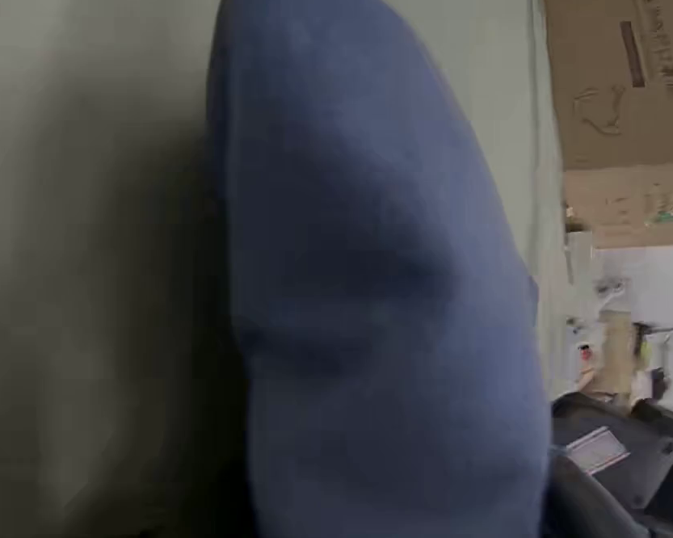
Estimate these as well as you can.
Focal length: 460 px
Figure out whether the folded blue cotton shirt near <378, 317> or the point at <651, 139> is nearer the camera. folded blue cotton shirt near <378, 317>
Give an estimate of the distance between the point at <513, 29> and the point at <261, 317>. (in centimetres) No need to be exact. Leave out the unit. 50
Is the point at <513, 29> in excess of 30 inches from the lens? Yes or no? no
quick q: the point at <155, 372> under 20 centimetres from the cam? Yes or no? yes
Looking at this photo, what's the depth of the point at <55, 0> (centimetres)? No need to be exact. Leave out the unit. 6
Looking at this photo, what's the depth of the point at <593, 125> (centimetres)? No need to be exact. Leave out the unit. 85
